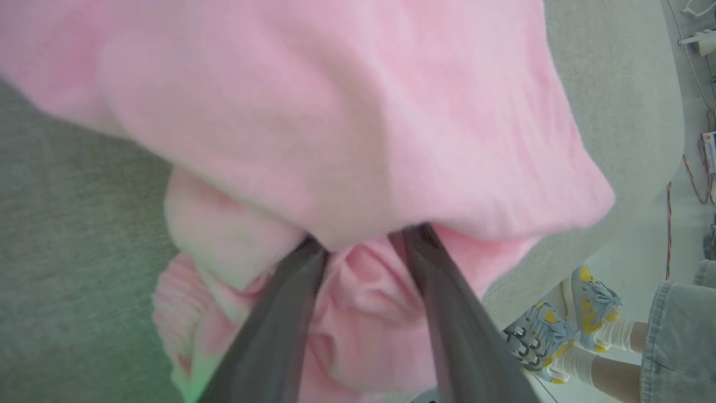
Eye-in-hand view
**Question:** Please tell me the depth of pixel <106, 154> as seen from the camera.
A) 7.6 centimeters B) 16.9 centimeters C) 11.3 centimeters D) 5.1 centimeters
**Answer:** A) 7.6 centimeters

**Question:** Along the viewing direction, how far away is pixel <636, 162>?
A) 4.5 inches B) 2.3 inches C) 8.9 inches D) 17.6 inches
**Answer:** C) 8.9 inches

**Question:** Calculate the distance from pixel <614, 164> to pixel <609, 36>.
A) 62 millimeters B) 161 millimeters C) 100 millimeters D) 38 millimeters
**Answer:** C) 100 millimeters

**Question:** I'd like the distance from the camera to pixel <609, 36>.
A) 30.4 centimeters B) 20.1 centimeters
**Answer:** B) 20.1 centimeters

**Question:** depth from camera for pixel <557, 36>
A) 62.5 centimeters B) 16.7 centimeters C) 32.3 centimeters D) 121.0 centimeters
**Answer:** B) 16.7 centimeters

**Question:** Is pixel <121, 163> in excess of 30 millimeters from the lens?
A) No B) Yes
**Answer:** B) Yes

